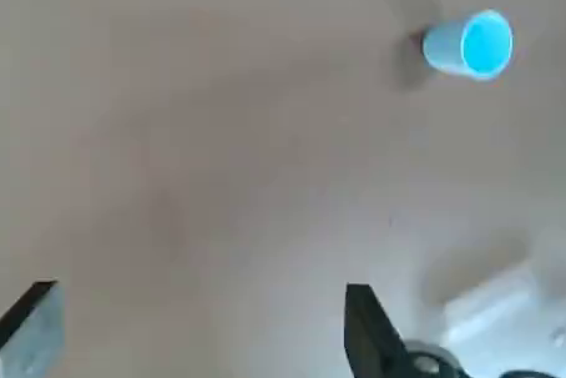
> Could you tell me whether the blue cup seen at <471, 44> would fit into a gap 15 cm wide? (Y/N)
Y
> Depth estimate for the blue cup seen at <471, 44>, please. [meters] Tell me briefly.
The z-distance from the camera to the blue cup seen at <471, 44> is 0.611 m.
